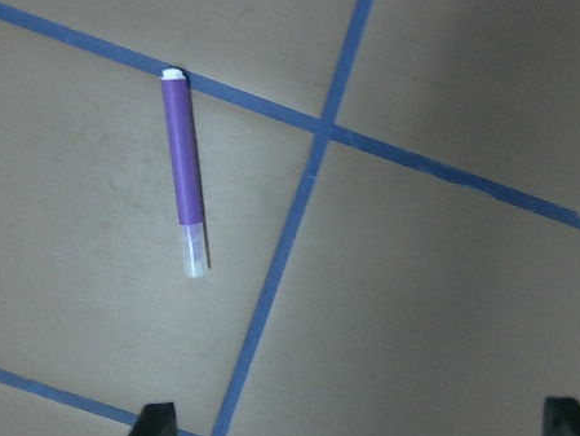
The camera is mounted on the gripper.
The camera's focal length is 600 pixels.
Operator: Camera-to-spot at pixel <324, 400> range?
(a) 17.6 in
(b) 32.0 in
Robot: (a)
Operator: How far into the scene is the spot at pixel <190, 157>, counting from the camera?
(a) 1.9 in
(b) 7.8 in
(c) 15.6 in
(d) 3.9 in
Robot: (c)
Operator: So how far is the spot at pixel <407, 339> from the spot at pixel <132, 343>?
(a) 5.4 in
(b) 7.7 in
Robot: (b)
Operator: What distance separates the spot at pixel <262, 170> from the camera?
(a) 15.8 in
(b) 72.7 in
(c) 43.7 in
(d) 26.3 in
Robot: (a)
Operator: If I'm looking through this camera, how far away is the spot at pixel <175, 206>?
(a) 16.2 in
(b) 7.5 in
Robot: (a)
Operator: I want to know how far the spot at pixel <407, 339> is from the camera.
(a) 17.0 in
(b) 11.7 in
Robot: (a)
Operator: Guess how far the spot at pixel <115, 105> is from the lens.
(a) 26.2 in
(b) 15.6 in
Robot: (b)
Operator: From the spot at pixel <190, 157>, how far is the spot at pixel <262, 170>?
(a) 0.5 in
(b) 1.0 in
(c) 1.9 in
(d) 3.6 in
Robot: (c)
